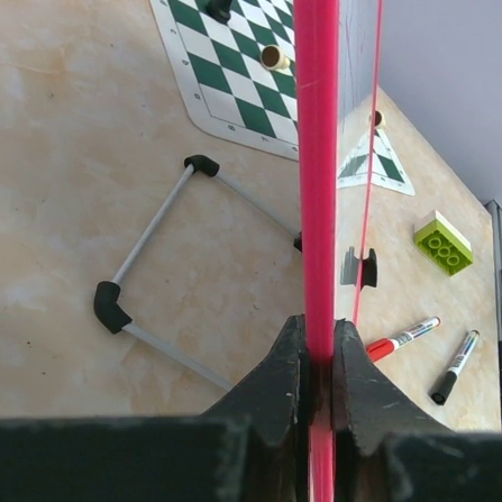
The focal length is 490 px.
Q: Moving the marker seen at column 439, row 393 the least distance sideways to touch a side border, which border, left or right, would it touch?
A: right
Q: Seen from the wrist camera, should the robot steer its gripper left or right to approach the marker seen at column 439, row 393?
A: right
